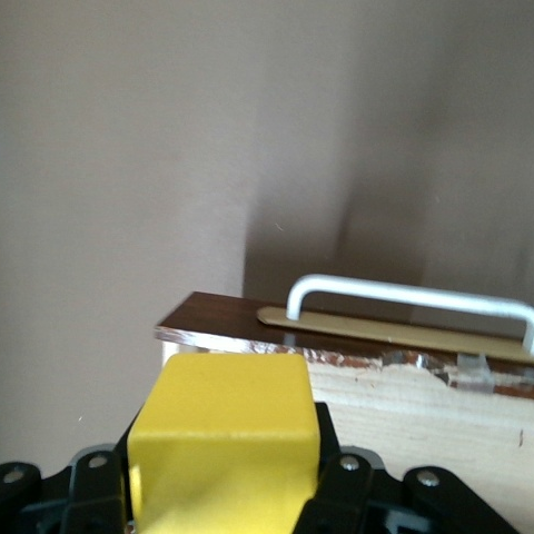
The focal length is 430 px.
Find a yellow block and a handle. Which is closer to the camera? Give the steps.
Yellow block: pixel (225, 438), depth ≈ 11.1 cm
Handle: pixel (506, 308), depth ≈ 27.3 cm
Depths: 11.1 < 27.3
Closer to the camera: yellow block
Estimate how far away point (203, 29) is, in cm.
38.6
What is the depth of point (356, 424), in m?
0.348
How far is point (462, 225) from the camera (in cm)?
40.3
